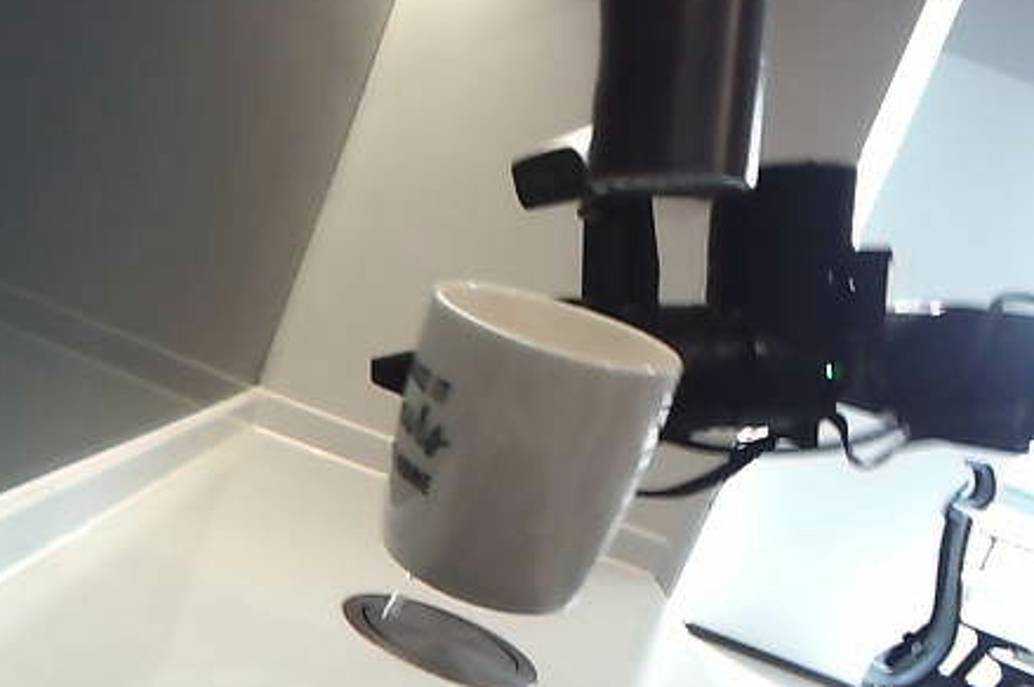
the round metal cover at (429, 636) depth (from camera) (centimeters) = 85.3
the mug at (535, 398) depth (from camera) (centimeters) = 33.4
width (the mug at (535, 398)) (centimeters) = 8.3
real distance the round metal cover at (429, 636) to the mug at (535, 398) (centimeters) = 54.7
